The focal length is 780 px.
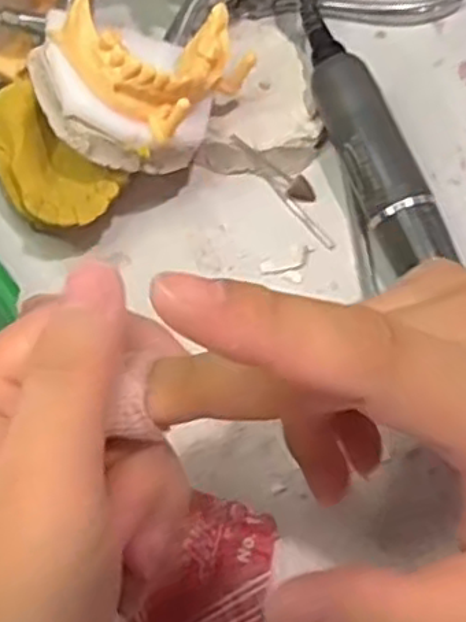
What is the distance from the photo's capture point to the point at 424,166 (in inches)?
13.55

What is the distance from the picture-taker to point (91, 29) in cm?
28.4

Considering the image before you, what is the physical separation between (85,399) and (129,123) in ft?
0.47

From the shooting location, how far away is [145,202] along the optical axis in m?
0.34

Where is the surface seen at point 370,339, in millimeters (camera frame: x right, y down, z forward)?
(27, 5, 160)

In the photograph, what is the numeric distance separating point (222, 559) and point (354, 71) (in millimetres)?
200

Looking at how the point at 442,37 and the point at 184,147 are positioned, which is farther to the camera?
the point at 442,37

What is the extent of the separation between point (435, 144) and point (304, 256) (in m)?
0.08

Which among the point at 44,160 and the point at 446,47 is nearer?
the point at 44,160

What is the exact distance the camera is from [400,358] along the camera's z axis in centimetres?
16.2

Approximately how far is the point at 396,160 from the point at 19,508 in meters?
0.21

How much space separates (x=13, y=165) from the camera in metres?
0.30

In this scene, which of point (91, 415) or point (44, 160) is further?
point (44, 160)

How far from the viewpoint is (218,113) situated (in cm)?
34.1

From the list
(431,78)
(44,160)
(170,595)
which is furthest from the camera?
(431,78)

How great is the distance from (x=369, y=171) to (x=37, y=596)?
0.694 ft

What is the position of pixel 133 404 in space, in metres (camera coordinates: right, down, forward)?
(-0.023, 0.022, 0.186)

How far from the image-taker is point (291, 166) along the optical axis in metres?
0.34

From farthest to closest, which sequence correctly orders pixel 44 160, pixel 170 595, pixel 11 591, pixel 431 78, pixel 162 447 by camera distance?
pixel 431 78 > pixel 44 160 > pixel 170 595 > pixel 162 447 > pixel 11 591

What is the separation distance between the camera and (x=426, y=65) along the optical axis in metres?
0.36

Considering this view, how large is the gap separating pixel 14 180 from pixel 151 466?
145 millimetres

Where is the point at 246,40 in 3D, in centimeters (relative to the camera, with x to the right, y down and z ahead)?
(0.7, -12.8, 35.8)

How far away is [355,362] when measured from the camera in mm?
158
